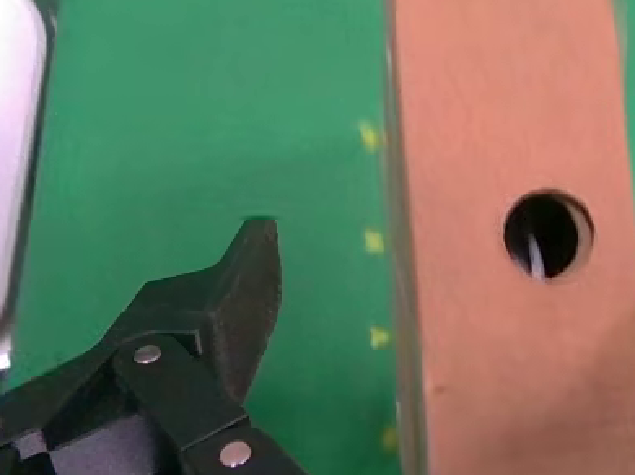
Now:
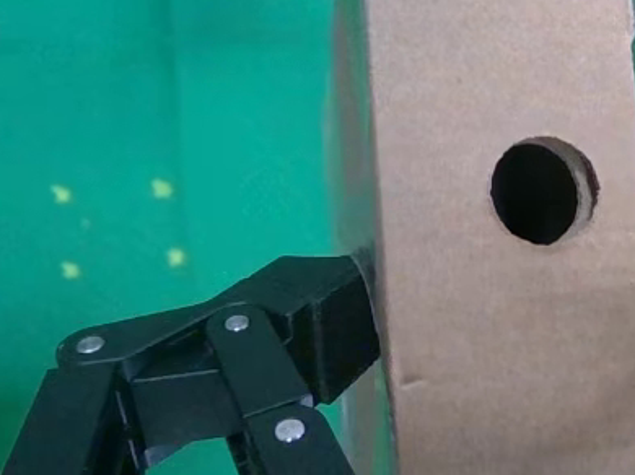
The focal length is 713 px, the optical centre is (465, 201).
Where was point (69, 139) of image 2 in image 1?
[377, 59]
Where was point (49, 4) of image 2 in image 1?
out of view
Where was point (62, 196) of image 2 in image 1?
[364, 136]
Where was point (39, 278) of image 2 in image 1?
[329, 245]
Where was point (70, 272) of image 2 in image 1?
[367, 241]
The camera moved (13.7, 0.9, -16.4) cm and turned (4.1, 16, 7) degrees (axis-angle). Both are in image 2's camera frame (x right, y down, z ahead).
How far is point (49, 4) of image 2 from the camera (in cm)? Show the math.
Same point in image 1: out of view, so can't triangulate
Depth ≈ 56.6 cm
